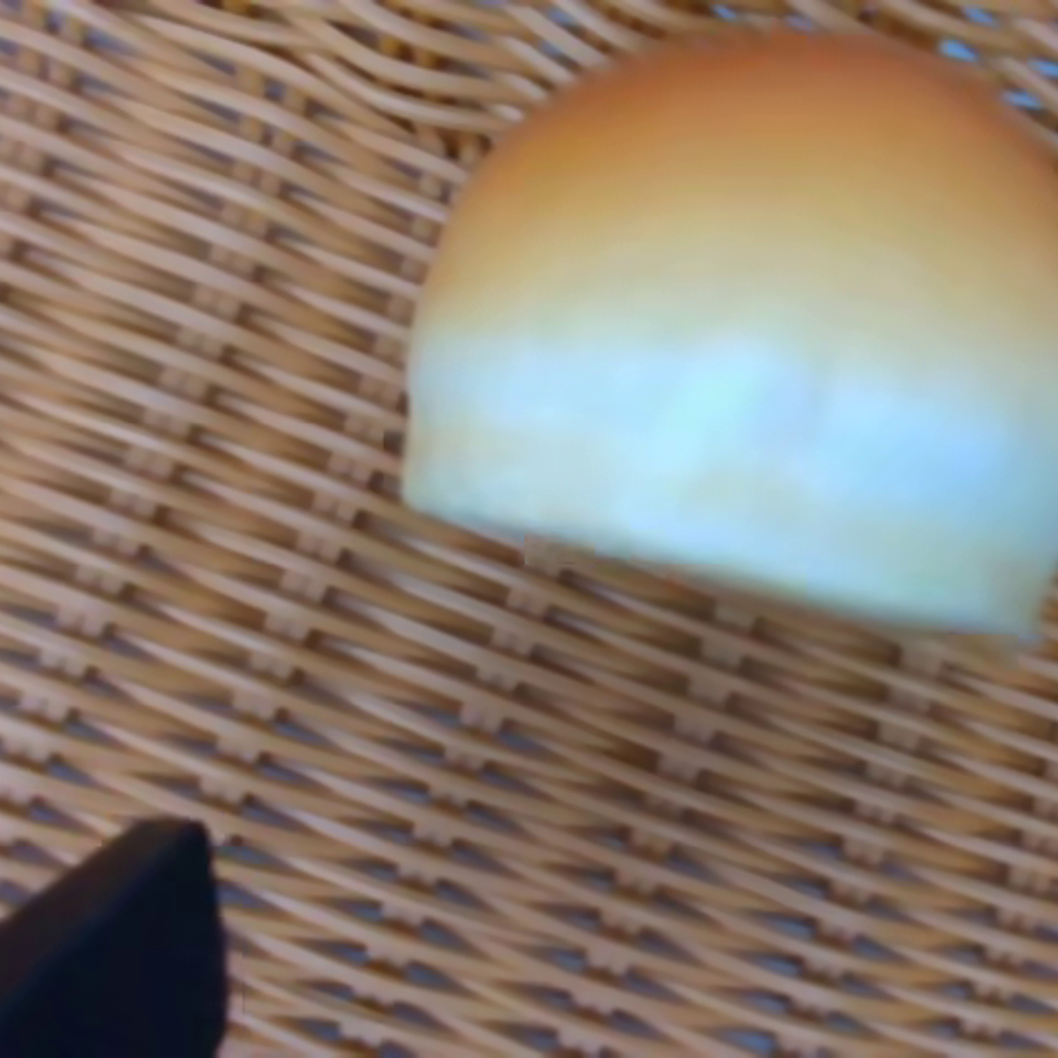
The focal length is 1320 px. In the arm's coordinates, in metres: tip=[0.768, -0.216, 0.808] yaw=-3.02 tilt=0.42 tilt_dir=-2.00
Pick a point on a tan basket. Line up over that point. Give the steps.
Tan basket: pixel (536, 805)
Spot straight below the gripper: (615, 770)
Offset right in the image ≈ -0.010 m
Offset up in the image ≈ -0.004 m
Image right, in the arm's axes = (cos(yaw), sin(yaw)) = (cos(-3.02), sin(-3.02)) = (-0.993, -0.121)
Image up, in the arm's axes = (-sin(yaw), cos(yaw)) = (0.121, -0.993)
Move = offset right * image right + offset up * image up = -0.010 * (-0.993, -0.121) + (-0.004) * (0.121, -0.993) = (0.009, 0.005) m
Goal = tip + move = (0.768, -0.216) + (0.009, 0.005) = (0.777, -0.211) m
Distance to move = sqrt(0.009^2 + 0.005^2) = 0.010 m
Already lined up (within 0.02 m)? 0.010 < 0.02, so yes
